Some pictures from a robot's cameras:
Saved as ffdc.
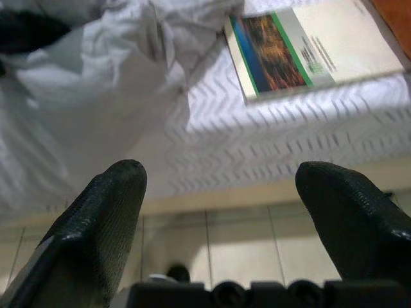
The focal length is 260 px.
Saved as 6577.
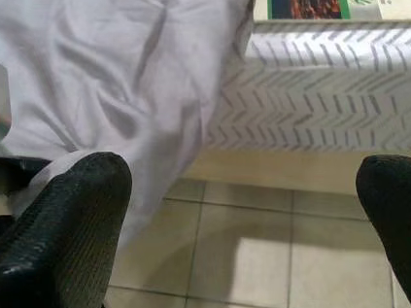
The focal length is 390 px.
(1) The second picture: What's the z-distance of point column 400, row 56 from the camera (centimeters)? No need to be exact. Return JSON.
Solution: {"value_cm": 41}
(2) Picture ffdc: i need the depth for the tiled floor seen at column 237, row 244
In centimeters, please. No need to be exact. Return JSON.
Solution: {"value_cm": 72}
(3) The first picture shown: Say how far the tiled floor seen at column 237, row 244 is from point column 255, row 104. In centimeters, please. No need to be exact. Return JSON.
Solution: {"value_cm": 46}
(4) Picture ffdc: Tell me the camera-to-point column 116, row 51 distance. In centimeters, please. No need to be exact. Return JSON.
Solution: {"value_cm": 25}
